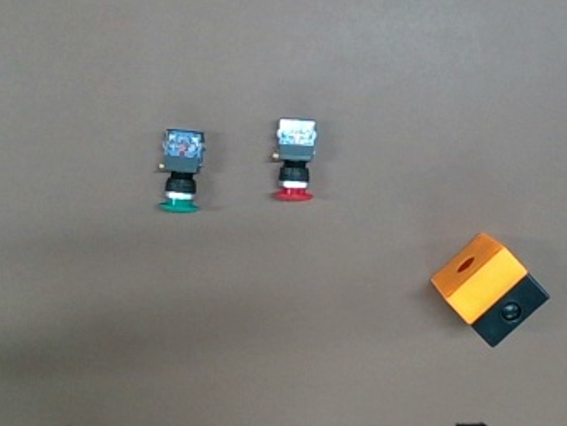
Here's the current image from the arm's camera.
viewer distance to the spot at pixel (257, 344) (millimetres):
672
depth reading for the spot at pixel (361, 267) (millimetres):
657
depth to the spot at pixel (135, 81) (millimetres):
633
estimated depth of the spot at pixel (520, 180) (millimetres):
638
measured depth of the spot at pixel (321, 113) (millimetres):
634
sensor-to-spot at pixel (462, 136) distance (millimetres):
634
